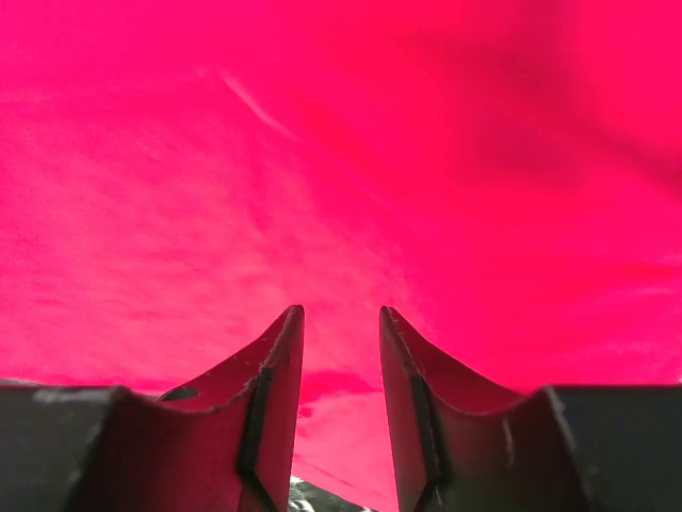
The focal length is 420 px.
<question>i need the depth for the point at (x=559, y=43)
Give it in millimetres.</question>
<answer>About 157 millimetres</answer>
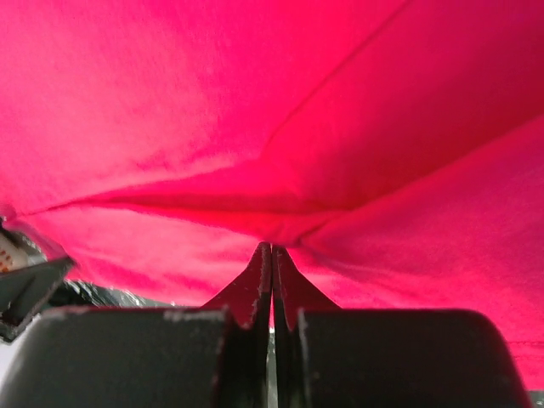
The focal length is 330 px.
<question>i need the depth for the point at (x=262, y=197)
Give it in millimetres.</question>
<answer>About 148 millimetres</answer>
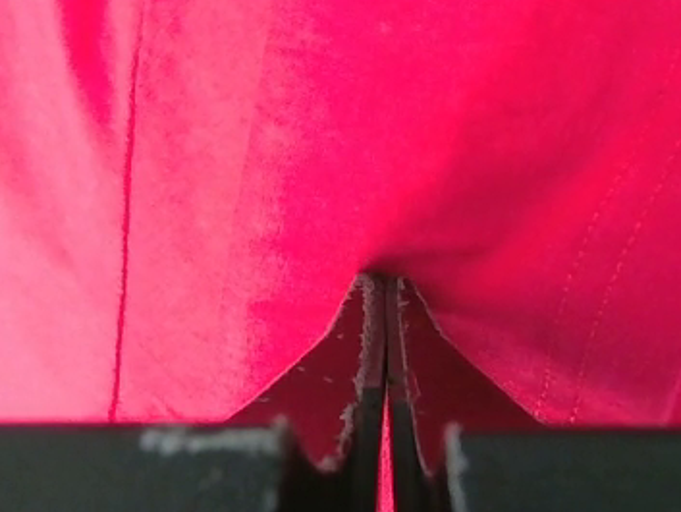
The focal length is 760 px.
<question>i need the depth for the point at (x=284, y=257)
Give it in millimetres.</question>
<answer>About 144 millimetres</answer>
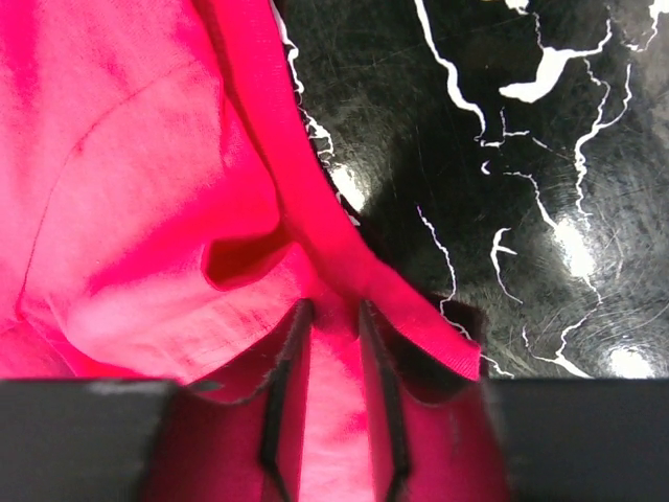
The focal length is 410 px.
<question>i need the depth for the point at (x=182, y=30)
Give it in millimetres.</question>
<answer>About 119 millimetres</answer>
